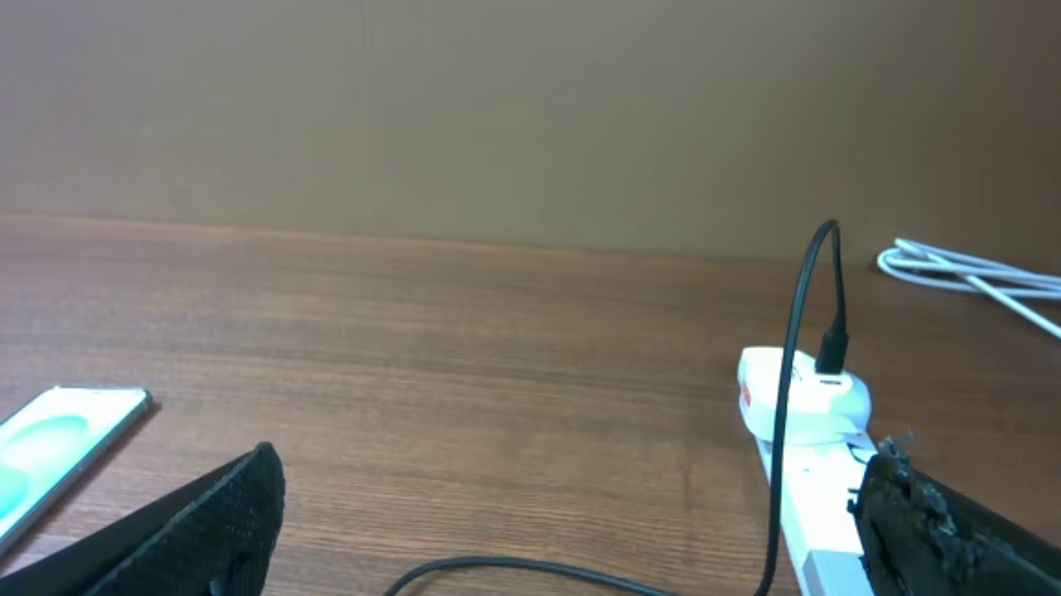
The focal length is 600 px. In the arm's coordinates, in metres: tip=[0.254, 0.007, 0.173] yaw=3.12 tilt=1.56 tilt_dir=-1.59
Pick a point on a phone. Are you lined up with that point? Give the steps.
Phone: at (48, 442)
Where the gripper would land, going straight down: below the picture
Error right in the picture ≈ -0.289 m
Error up in the picture ≈ 0.188 m
Picture right, in the arm's axes = (cos(yaw), sin(yaw)) = (cos(3.12), sin(3.12)) = (-1.000, 0.022)
Picture up, in the arm's axes = (-sin(yaw), cos(yaw)) = (-0.022, -1.000)
Move = error right * picture right + error up * picture up = -0.289 * (-1.000, 0.022) + 0.188 * (-0.022, -1.000) = (0.285, -0.194) m
Goal = tip + move = (0.254, 0.007) + (0.285, -0.194) = (0.539, -0.187) m
Distance to move = sqrt(0.285^2 + (-0.194)^2) = 0.345 m
Lined up (within 0.02 m)? 0.345 >= 0.02, so no
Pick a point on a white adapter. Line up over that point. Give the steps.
White adapter: at (828, 451)
Where the gripper would land, going straight down: below the picture
Error right in the picture ≈ 0.153 m
Error up in the picture ≈ 0.188 m
Picture right, in the arm's axes = (cos(yaw), sin(yaw)) = (cos(3.12), sin(3.12)) = (-1.000, 0.022)
Picture up, in the arm's axes = (-sin(yaw), cos(yaw)) = (-0.022, -1.000)
Move = error right * picture right + error up * picture up = 0.153 * (-1.000, 0.022) + 0.188 * (-0.022, -1.000) = (-0.157, -0.185) m
Goal = tip + move = (0.254, 0.007) + (-0.157, -0.185) = (0.097, -0.178) m
Distance to move = sqrt((-0.157)^2 + (-0.185)^2) = 0.243 m
Lined up before the move (within 0.02 m)? 0.243 >= 0.02, so no
